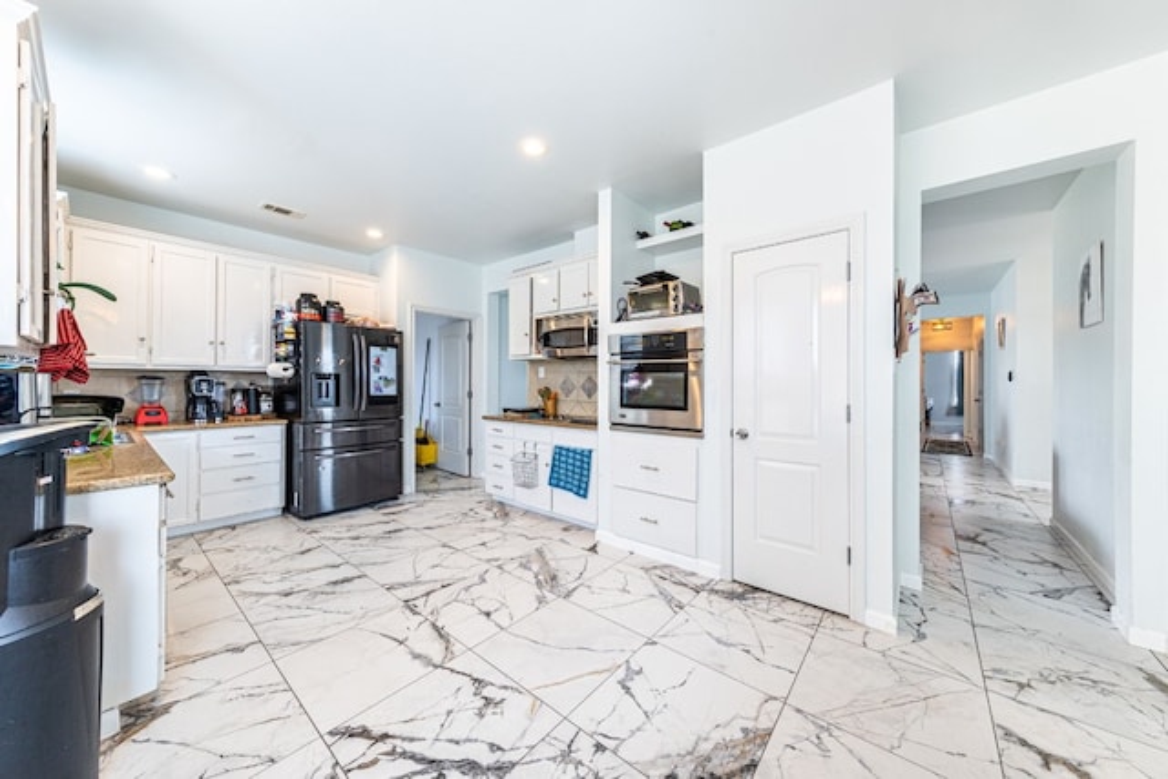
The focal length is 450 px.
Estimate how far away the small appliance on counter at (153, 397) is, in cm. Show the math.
Endpoints: (151, 375), (151, 426)
Physical size ≈ 41.5 cm
Apparent size = 426 - 375 = 51 px
Distance = focal length × physical size / apparent size = 450 × 41.5 / 51 = 366.2 cm
